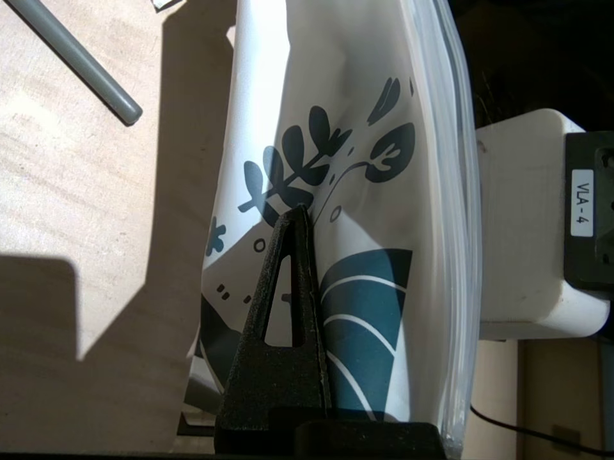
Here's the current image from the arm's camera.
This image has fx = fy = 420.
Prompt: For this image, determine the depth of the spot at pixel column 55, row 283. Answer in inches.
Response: 6.4 in

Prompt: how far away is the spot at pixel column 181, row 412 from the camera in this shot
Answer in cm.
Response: 19.2 cm

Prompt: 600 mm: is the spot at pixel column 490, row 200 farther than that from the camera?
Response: no

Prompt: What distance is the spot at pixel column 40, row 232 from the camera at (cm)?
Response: 16.1 cm

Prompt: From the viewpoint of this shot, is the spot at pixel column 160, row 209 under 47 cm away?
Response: yes

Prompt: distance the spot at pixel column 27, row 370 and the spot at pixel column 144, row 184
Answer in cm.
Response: 9.2 cm

